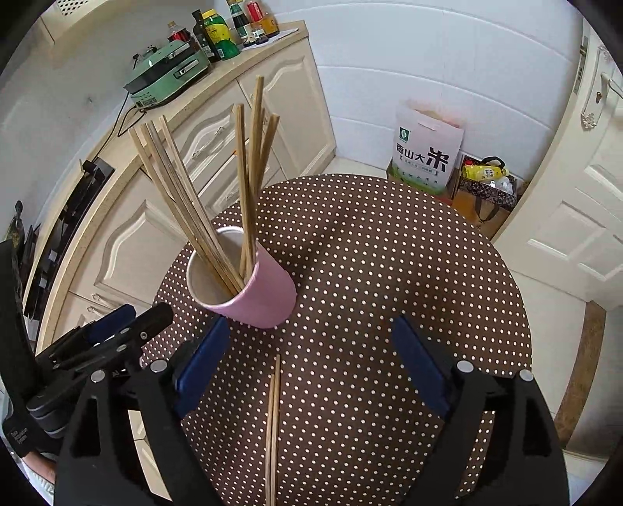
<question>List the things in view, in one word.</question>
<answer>Kitchenware</answer>
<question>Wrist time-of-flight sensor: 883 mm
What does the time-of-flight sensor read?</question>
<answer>The time-of-flight sensor reads 883 mm.</answer>
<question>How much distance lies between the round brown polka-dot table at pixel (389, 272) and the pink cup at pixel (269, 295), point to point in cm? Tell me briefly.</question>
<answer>The distance is about 13.9 cm.</answer>
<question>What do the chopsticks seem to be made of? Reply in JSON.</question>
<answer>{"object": "chopsticks", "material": "wood or bamboo"}</answer>
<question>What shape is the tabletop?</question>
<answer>Round, like a circle</answer>
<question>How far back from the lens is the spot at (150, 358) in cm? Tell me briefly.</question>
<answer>Approximately 29.3 cm.</answer>
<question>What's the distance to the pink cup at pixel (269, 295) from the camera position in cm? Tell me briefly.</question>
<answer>Looks like 21.8 cm.</answer>
